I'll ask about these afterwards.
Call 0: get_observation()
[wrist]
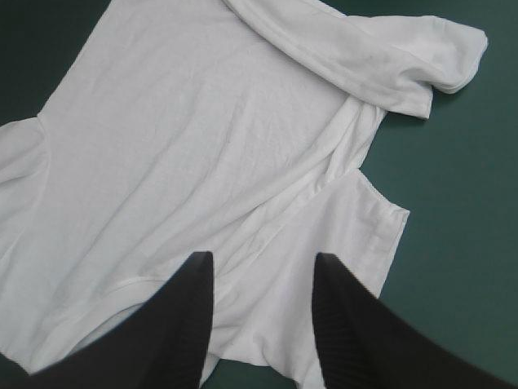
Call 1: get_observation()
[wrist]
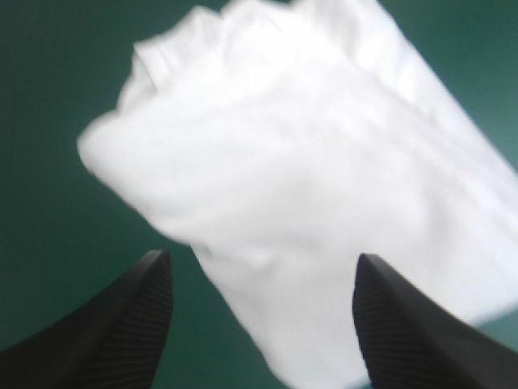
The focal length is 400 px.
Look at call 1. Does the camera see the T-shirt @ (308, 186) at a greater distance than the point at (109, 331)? Yes
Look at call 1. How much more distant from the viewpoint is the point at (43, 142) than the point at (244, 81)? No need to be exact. 47 mm
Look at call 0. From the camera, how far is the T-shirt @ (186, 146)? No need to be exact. 409 mm
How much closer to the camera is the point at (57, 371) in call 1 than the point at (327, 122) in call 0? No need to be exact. 336 mm
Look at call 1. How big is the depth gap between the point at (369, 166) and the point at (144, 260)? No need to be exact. 131 mm
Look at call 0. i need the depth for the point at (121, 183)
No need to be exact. 403 mm
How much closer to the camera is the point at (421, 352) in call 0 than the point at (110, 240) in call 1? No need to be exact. 217 mm
